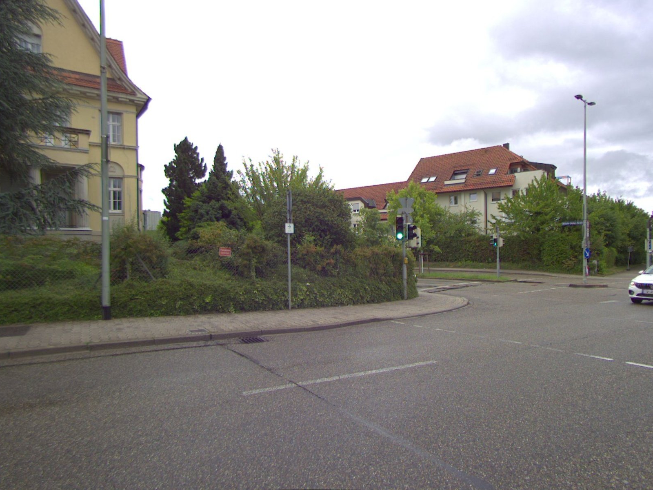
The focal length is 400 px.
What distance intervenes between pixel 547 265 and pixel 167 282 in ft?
116

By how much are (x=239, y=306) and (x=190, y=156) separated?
1551 centimetres

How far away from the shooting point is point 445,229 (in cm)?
4319

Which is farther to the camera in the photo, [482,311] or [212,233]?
[212,233]

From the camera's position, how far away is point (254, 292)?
10.2m

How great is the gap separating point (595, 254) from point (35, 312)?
39.8m

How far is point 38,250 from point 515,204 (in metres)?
37.0

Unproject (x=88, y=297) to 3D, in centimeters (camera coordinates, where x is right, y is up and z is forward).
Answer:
(-493, -105, 821)

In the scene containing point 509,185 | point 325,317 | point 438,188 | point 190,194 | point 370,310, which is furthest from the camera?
point 438,188

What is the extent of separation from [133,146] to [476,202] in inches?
1519

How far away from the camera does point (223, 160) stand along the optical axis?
20276 mm

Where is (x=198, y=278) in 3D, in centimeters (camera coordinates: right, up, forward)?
(-305, -77, 948)

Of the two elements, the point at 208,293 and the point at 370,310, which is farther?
the point at 370,310

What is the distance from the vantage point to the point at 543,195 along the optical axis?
38105 millimetres

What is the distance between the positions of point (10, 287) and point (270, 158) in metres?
11.4

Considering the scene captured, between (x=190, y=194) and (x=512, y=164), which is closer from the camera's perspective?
(x=190, y=194)

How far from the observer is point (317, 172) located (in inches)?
676

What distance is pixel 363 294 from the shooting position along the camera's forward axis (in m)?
12.8

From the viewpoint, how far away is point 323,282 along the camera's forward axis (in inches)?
461

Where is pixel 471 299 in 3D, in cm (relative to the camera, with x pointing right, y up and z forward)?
(534, -193, 1487)

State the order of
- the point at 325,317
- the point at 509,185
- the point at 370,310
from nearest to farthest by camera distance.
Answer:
the point at 325,317, the point at 370,310, the point at 509,185

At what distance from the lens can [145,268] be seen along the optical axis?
8986 mm

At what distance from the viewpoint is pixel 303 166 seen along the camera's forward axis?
1742cm
